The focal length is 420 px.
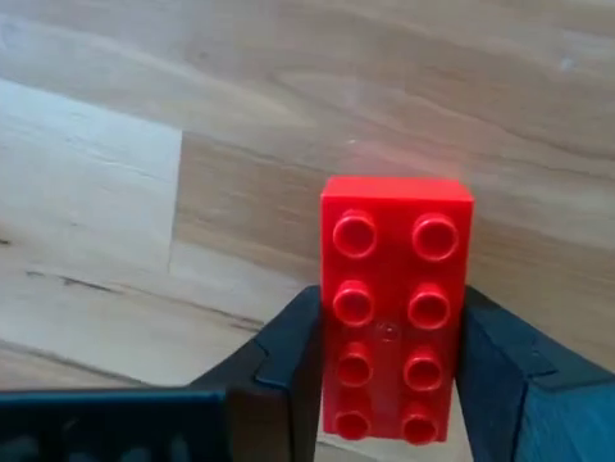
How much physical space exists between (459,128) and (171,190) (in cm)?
7.4

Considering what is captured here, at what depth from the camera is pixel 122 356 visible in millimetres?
134

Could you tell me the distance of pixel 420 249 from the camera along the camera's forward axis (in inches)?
3.21

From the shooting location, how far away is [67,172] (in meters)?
0.118

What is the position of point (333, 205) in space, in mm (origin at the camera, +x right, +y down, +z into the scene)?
(6, -5, 85)

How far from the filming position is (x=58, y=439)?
38 millimetres

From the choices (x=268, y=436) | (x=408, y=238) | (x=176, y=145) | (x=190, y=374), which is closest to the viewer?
(x=268, y=436)

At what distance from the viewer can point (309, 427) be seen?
0.082m

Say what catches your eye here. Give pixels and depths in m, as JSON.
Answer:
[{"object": "red block", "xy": [393, 308], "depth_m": 0.088}]

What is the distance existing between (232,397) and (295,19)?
82mm

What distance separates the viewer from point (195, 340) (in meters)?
0.125

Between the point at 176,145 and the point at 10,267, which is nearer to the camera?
the point at 176,145

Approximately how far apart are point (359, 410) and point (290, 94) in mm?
75

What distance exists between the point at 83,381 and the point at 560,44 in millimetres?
164

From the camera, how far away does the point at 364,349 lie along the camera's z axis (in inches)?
3.57

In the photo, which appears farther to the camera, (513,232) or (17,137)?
(17,137)

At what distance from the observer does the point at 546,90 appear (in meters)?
0.085

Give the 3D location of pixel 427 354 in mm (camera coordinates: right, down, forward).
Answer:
(26, 27, 88)
